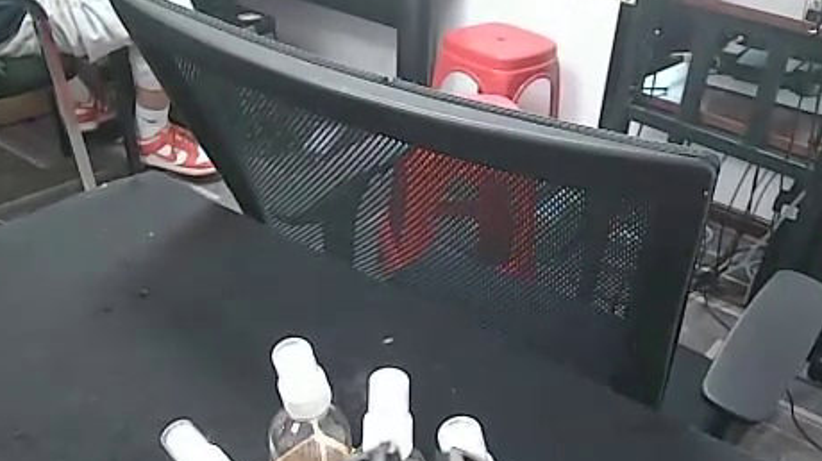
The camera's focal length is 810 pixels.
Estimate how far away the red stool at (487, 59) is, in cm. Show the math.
Physical span ≈ 28.0 cm
Opposite edges: (441, 48), (558, 76)
Apparent span = √((558 − 441)² + (76 − 48)²) = 120 px
Depth = focal length × physical span ÷ apparent span = 810 × 28.0 ÷ 120 = 189.0 cm
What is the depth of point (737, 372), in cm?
68.4
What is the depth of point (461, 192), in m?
0.49
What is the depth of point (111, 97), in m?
1.96
